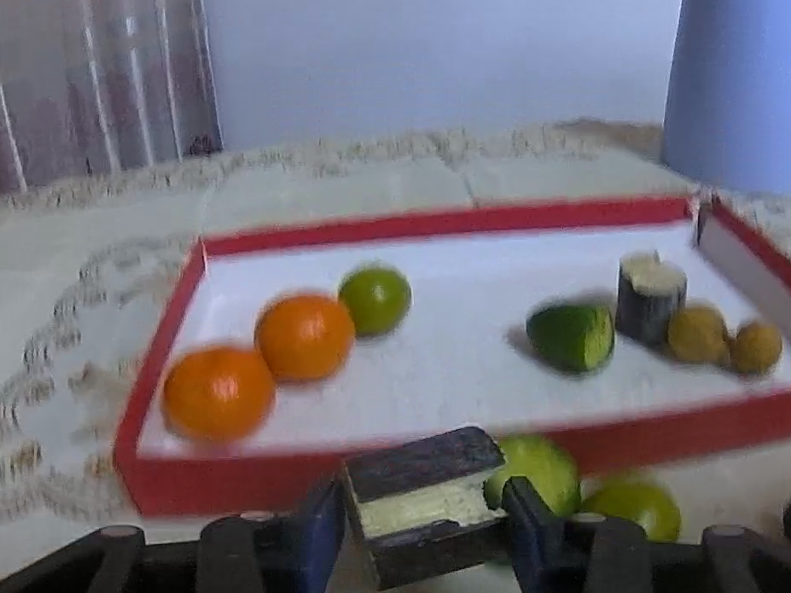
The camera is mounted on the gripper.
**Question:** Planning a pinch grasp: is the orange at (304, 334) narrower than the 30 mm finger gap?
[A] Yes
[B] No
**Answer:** [B] No

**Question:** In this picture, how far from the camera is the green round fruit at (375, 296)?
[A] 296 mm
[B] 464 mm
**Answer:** [A] 296 mm

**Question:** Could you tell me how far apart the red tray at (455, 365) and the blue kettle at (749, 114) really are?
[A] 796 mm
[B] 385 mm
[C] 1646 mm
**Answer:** [B] 385 mm

